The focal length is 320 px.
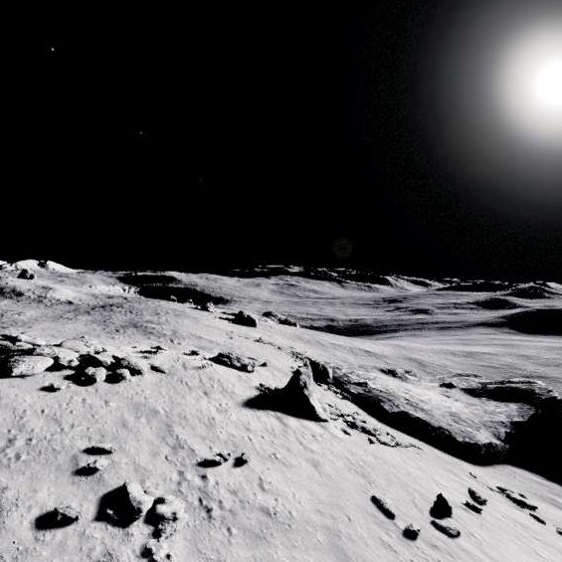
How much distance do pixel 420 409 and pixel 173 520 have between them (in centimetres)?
2557

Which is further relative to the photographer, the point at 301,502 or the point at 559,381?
the point at 559,381

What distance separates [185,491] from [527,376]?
218ft

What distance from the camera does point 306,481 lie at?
12470mm

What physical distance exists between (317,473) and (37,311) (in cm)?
5510

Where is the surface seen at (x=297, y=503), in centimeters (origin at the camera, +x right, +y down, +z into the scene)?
(61, 797, 1099)

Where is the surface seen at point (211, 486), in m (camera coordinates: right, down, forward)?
(-2.37, 7.10, 10.64)

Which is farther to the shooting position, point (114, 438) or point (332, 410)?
point (332, 410)

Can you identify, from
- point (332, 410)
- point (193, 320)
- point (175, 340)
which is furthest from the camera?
point (193, 320)

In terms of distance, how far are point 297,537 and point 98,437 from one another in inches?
300

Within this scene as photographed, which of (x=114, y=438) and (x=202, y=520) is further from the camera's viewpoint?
(x=114, y=438)

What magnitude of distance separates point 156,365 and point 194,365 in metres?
3.05

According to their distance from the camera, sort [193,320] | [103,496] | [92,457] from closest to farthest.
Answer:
1. [103,496]
2. [92,457]
3. [193,320]

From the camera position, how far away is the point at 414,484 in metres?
15.2

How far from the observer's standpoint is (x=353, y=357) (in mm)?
56224

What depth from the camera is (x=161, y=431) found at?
1280 cm

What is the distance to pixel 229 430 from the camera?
1456 centimetres

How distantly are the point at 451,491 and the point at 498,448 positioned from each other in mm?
12878

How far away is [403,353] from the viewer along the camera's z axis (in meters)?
68.4

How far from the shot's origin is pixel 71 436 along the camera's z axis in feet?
35.7

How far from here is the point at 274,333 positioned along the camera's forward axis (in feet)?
208

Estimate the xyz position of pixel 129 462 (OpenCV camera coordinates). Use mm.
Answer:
(-5118, 6199, 10616)

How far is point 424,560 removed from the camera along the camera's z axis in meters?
10.0
